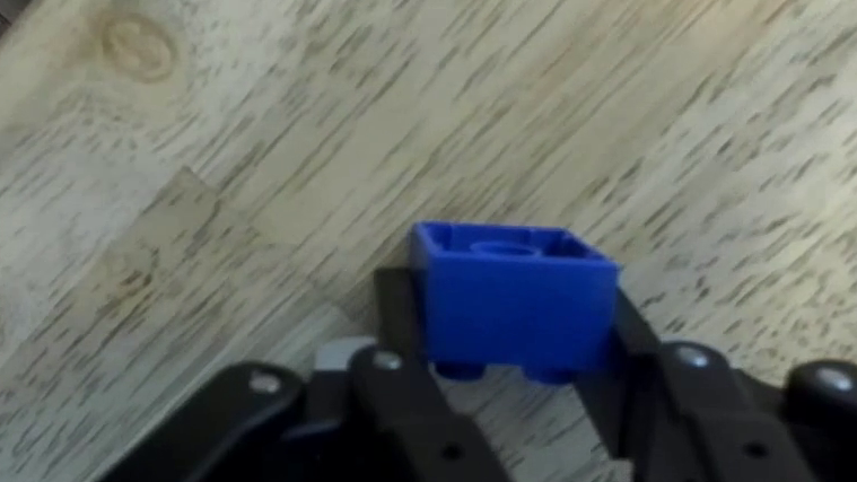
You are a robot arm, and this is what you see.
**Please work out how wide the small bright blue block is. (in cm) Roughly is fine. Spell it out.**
Three centimetres.

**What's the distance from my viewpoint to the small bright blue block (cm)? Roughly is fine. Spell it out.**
Fourteen centimetres.

